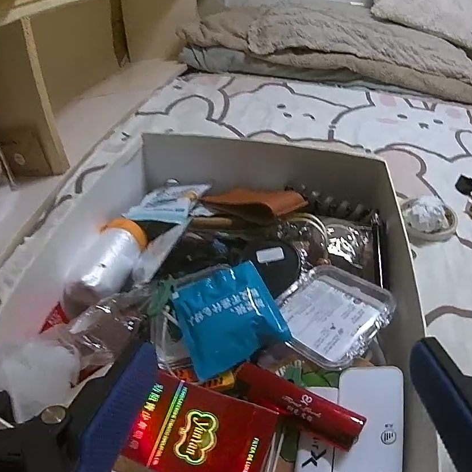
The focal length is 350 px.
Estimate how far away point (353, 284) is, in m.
0.256
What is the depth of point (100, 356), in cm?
18.3
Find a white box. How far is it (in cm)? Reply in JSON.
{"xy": [391, 221], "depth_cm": 28.6}
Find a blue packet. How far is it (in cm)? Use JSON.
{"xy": [226, 312], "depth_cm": 21.5}
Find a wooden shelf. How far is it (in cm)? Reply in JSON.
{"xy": [45, 46], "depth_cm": 57.3}
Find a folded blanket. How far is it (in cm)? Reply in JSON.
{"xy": [370, 34], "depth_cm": 80.9}
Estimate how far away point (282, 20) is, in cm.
79.3
